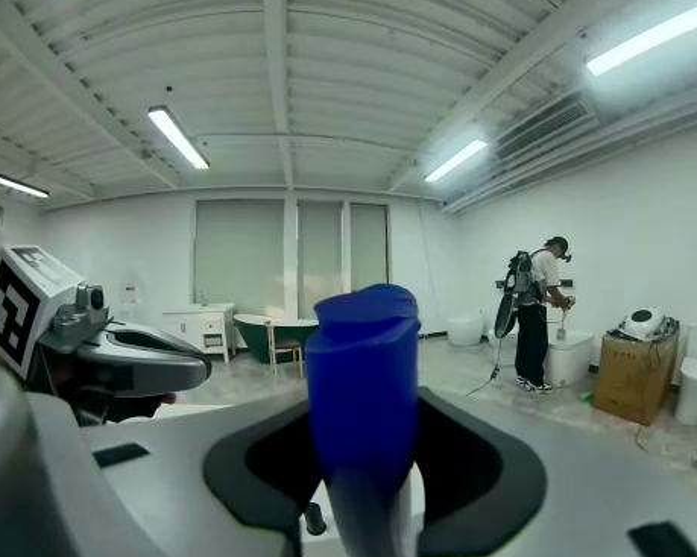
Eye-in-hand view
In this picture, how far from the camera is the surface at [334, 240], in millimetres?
4137 mm.
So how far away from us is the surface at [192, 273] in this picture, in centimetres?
363.7 cm.
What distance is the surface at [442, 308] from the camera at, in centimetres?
430.2 cm.
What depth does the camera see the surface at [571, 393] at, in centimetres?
149.4 cm.
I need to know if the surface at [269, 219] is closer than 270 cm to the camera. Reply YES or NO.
NO.
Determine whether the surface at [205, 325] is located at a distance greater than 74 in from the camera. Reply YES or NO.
YES.
